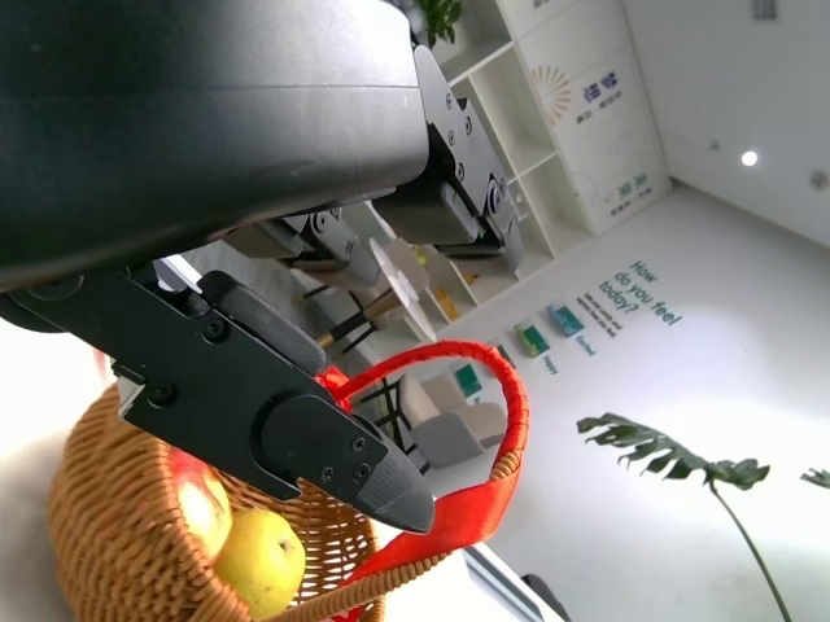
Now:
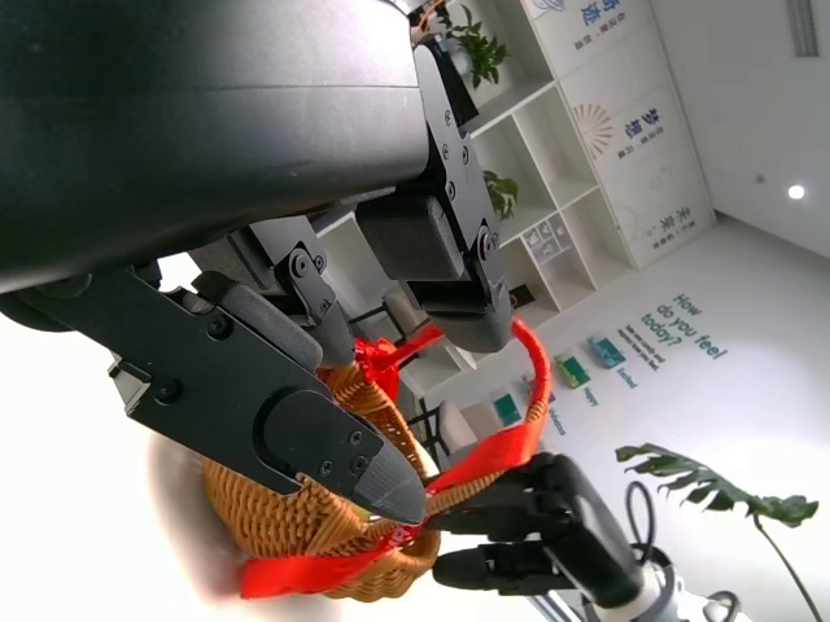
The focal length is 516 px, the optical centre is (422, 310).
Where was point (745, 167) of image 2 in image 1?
[700, 133]
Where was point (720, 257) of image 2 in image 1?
[675, 224]
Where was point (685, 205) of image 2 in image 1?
[642, 172]
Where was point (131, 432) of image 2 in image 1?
out of view
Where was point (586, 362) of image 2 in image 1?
[546, 330]
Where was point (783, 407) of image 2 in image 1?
[734, 371]
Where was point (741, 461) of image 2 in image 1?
[694, 425]
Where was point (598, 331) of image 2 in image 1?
[557, 299]
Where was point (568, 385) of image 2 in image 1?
[528, 354]
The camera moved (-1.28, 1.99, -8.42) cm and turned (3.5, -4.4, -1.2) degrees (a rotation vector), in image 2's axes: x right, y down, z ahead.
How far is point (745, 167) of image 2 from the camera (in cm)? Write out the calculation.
Match in image 1: (700, 133)
Lens distortion: small
Without the rotation = (700, 133) rotated by (-3.5, 4.4, 1.2) degrees = (751, 167)
Shift in x = 751 - 745 = 6 px, too small to triangulate
Depth ≈ 334.9 cm
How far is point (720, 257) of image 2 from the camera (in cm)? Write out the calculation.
Match in image 1: (675, 224)
Lens distortion: small
Without the rotation = (675, 224) rotated by (-3.5, 4.4, 1.2) degrees = (725, 259)
Shift in x = 725 - 720 = 5 px, too small to triangulate
Depth ≈ 370.0 cm
